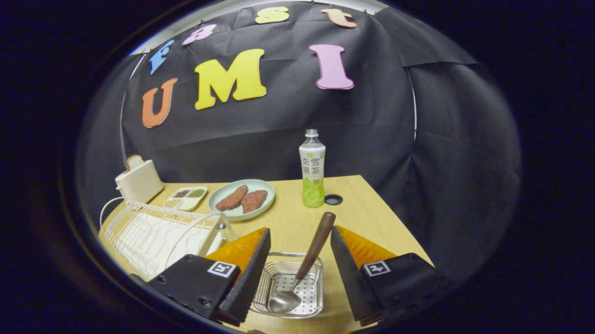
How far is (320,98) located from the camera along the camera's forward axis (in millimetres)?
519

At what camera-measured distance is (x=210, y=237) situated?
0.595 feet

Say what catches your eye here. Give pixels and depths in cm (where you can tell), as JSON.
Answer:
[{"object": "pale green plate", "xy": [218, 200], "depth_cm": 40.0}, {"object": "white toaster", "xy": [138, 180]}, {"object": "metal spoon", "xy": [304, 269]}, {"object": "table", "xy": [367, 218], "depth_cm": 30.8}, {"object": "white wire dish rack", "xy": [153, 234]}, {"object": "small perforated steel basket", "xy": [312, 304]}]

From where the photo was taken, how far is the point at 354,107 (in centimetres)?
53.4

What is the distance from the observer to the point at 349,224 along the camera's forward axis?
295mm

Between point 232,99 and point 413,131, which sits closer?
point 232,99

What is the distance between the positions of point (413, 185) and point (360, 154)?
365 mm

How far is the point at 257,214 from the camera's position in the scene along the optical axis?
334mm

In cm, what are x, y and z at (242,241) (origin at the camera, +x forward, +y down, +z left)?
(11.0, 7.2, 5.2)

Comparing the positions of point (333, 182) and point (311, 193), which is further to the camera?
point (333, 182)

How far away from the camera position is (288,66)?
45.9cm

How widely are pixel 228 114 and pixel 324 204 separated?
53.5 centimetres

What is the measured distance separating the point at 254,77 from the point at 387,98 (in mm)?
580

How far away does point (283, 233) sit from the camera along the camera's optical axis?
0.938 ft

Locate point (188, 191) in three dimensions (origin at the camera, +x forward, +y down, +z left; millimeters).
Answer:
(448, 93, 433)

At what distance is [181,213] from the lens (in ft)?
0.76

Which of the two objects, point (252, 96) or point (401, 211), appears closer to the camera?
point (252, 96)

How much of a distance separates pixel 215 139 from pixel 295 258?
59.4cm
